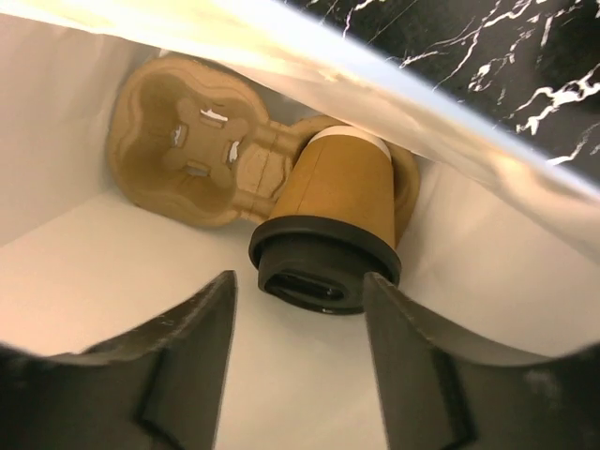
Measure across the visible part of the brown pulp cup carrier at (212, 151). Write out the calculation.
Physical size ≈ 10.5 cm
Endpoints: (182, 221), (242, 82)
Size in the image = sqrt((242 - 182)^2 + (221 - 82)^2) = 151 px
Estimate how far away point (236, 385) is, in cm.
16.8
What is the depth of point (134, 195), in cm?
25.8
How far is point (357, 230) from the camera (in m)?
0.183
